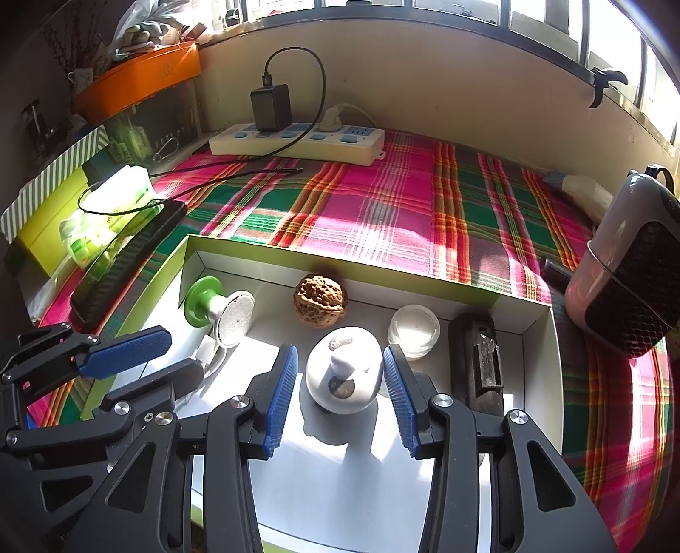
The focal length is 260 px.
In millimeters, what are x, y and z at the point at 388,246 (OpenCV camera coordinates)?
(38, -29, 194)

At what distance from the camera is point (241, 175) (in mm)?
253

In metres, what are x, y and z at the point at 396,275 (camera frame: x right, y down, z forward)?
(0.031, -0.005, 0.135)

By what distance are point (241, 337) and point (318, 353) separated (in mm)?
51

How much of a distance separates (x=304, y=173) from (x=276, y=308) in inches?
6.85

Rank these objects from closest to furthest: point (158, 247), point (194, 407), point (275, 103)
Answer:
point (194, 407), point (158, 247), point (275, 103)

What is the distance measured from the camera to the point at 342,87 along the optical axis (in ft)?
1.06

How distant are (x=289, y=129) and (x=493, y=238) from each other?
0.29 metres

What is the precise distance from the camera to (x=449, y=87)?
0.895ft

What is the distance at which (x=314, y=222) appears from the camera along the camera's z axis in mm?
213

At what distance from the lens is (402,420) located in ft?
0.27

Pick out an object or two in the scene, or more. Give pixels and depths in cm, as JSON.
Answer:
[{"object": "cloth", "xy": [383, 204], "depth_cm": 22.8}, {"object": "phone", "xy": [128, 264], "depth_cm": 18.1}, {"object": "strip", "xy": [298, 143], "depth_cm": 28.4}]

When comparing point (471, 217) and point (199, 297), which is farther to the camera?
point (471, 217)

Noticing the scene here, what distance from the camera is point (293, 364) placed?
0.364 ft

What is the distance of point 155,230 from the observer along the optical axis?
0.21 meters

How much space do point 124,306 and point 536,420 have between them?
0.30m

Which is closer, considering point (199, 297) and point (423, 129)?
point (199, 297)

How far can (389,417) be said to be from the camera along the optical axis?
0.392 feet
